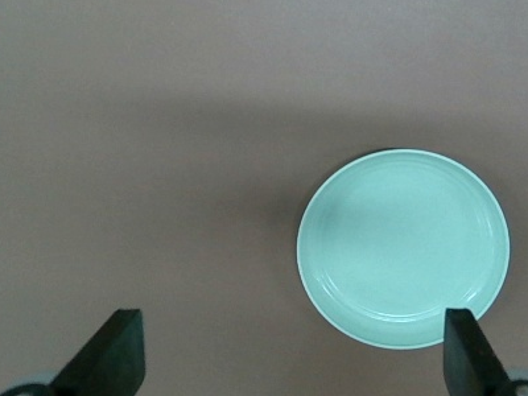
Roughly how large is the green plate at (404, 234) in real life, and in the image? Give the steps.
True size ≈ 19.5 cm
Edges: (297, 248), (508, 248)
Apparent size = 508 - 297 = 211 px
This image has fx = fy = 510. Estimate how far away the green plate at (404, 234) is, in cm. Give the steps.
Depth = focal length · true size / apparent size = 510 · 19.5 / 211 = 47.1 cm
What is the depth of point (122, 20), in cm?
47.2
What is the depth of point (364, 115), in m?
0.480
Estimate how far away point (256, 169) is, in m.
0.491
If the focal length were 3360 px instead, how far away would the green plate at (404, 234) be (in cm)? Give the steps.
Depth = focal length · true size / apparent size = 3360 · 19.5 / 211 = 310.5 cm
